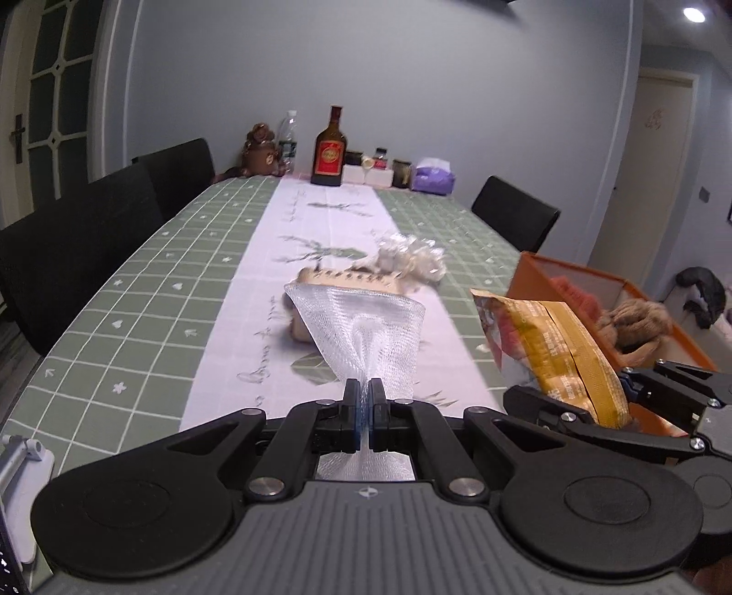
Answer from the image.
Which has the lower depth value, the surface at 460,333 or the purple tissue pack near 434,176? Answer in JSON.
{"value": "surface at 460,333"}
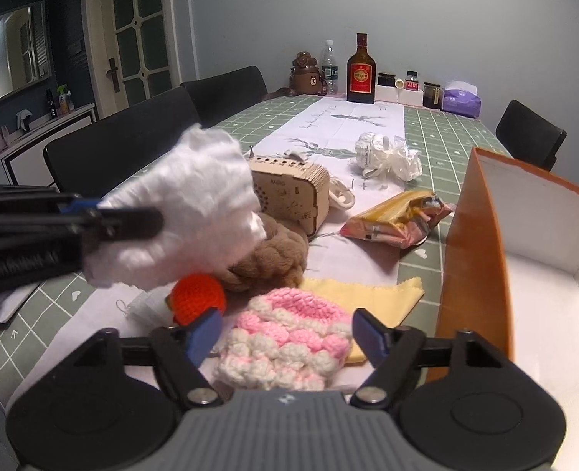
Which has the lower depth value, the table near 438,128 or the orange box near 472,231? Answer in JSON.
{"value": "orange box"}
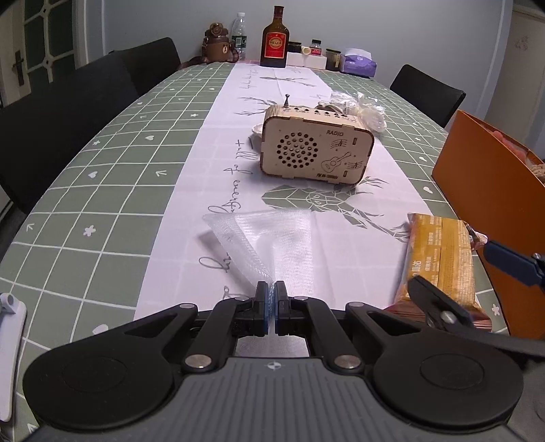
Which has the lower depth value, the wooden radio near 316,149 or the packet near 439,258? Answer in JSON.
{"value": "packet"}
